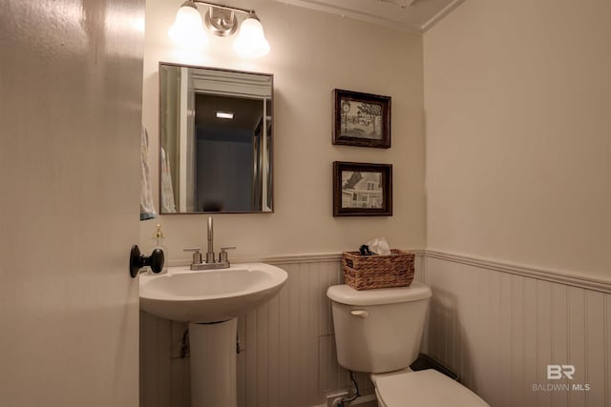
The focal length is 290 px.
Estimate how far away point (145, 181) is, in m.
0.985
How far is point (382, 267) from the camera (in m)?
1.387
